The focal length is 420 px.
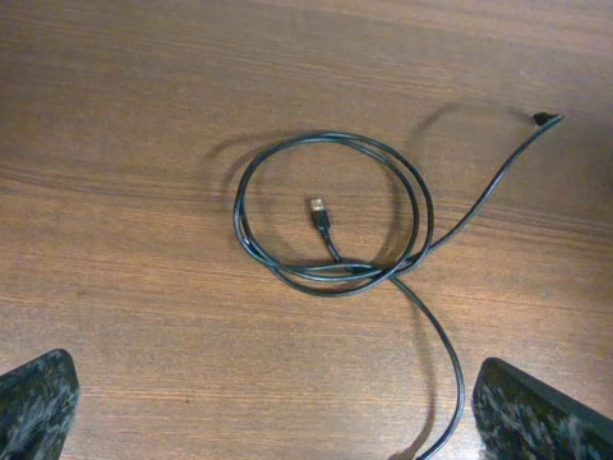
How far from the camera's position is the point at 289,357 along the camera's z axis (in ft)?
1.229

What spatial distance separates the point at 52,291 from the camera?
35.2 centimetres

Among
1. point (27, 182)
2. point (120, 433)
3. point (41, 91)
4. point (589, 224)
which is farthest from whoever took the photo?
point (589, 224)

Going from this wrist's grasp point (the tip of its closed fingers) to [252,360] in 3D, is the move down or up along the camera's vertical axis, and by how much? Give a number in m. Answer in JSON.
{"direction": "down", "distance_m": 0.083}

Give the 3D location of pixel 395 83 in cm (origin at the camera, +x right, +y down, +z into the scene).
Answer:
(10.3, -17.1, 49.1)

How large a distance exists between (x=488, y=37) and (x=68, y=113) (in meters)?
0.510

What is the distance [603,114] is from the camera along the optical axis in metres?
0.536

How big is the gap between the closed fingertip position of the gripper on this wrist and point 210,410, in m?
0.291

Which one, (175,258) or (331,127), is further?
(331,127)

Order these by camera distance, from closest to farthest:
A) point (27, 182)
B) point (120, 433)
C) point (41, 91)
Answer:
point (120, 433) < point (27, 182) < point (41, 91)

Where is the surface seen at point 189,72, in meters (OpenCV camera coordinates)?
(-0.128, -0.172, 0.446)

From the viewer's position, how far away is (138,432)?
0.333 metres

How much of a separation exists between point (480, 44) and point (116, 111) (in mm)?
448

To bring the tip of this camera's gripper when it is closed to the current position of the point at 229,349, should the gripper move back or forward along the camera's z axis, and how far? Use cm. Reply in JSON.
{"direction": "forward", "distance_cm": 27.2}

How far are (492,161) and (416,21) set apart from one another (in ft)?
0.670

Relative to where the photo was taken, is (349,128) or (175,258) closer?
(175,258)

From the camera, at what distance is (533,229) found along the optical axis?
0.464 m

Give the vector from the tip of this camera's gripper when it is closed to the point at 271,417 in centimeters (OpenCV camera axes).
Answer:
(-2.5, 12.8, 26.2)

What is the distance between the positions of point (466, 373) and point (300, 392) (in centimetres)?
16.2

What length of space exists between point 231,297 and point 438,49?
1.292 feet

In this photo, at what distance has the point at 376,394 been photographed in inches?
14.94

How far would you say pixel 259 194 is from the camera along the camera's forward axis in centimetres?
41.7

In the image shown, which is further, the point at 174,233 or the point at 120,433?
the point at 174,233

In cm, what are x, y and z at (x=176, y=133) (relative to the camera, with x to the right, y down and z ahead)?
(-13.4, -9.9, 42.0)

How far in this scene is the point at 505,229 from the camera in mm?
458

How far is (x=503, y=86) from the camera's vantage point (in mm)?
521

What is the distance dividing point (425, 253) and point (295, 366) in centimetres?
17.0
